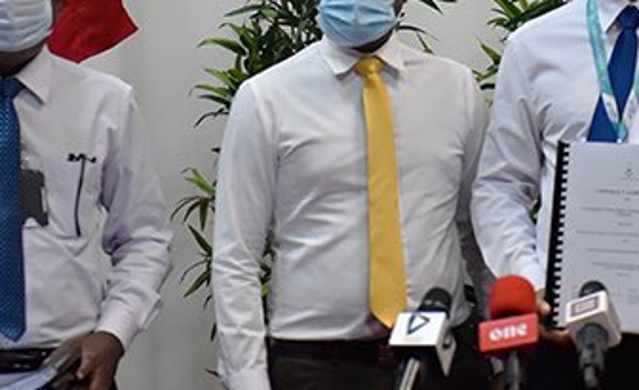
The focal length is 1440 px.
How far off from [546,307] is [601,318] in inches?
19.1

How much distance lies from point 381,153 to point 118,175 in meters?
0.58

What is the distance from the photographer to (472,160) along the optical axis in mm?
3332

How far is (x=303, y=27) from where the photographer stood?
4.28 m

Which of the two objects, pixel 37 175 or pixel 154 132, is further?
pixel 154 132

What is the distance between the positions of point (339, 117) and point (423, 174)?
0.23 metres

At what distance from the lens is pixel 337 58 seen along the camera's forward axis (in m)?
3.29

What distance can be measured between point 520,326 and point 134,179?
4.15 ft

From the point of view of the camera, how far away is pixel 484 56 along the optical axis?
188 inches

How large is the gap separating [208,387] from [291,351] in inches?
72.2

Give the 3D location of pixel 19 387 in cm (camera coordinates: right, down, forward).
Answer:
(-52, 33, 259)

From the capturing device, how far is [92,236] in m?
3.18

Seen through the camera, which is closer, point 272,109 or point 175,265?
point 272,109

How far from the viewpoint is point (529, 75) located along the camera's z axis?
315 cm

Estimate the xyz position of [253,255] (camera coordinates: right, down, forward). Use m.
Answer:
(-0.14, 0.14, 3.28)

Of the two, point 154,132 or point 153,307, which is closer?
point 153,307

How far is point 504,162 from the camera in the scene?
3.16 meters

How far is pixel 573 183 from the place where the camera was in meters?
2.81

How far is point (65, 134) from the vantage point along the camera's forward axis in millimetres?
3157

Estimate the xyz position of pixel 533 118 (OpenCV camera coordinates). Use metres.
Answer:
(0.47, -0.17, 3.15)

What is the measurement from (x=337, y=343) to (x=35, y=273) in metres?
0.66
